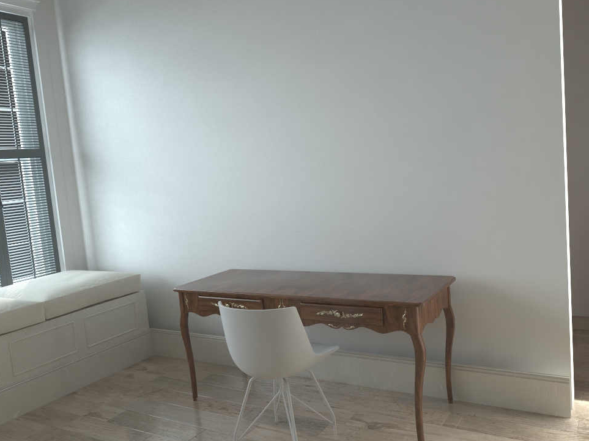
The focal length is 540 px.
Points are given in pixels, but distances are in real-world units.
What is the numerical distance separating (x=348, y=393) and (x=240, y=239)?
1.18 metres

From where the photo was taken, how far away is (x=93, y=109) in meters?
4.10

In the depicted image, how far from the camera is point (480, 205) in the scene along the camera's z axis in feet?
8.92

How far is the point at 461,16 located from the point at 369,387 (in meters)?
2.02

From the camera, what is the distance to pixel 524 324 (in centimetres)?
268

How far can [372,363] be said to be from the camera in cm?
304

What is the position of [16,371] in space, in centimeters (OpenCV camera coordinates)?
(-159, 86, 307)

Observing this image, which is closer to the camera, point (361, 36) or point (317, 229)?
point (361, 36)

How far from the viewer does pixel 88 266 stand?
436cm

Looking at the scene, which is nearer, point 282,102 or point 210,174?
point 282,102

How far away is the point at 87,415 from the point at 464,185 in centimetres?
239

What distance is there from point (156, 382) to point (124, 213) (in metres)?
1.33

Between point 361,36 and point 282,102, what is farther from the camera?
point 282,102

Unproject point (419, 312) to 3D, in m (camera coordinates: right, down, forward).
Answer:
(0.54, 0.39, 2.33)

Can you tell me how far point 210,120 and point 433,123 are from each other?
4.83 ft

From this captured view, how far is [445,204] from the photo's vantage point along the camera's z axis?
281cm

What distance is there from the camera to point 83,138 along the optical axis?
13.8ft

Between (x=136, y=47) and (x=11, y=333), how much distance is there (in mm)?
2048

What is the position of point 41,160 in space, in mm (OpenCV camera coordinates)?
(-1892, -451, 4053)

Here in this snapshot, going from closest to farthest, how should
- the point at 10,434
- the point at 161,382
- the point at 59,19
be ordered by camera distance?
1. the point at 10,434
2. the point at 161,382
3. the point at 59,19

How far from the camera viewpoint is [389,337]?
3.07 meters

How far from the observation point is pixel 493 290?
2.74 metres

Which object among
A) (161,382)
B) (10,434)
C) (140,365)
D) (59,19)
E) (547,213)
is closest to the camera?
(547,213)
